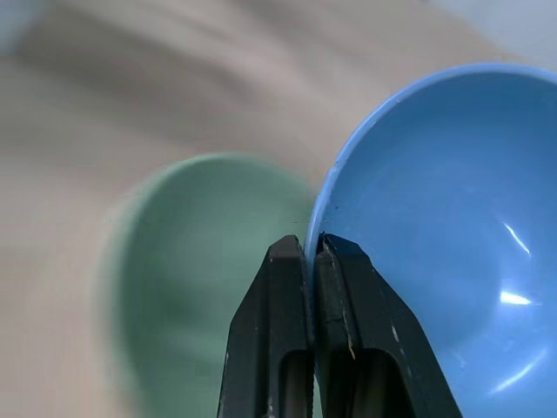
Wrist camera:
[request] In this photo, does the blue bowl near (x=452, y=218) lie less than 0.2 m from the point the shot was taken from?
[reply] yes
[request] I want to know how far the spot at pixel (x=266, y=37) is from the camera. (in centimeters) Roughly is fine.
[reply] about 32 cm
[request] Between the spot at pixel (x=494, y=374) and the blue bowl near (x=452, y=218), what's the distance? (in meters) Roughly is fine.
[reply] about 0.06 m
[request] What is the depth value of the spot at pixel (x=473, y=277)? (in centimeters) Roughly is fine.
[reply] about 13 cm
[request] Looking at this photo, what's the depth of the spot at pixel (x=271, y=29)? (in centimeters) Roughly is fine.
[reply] about 33 cm
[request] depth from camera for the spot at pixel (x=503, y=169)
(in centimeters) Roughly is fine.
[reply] about 12 cm
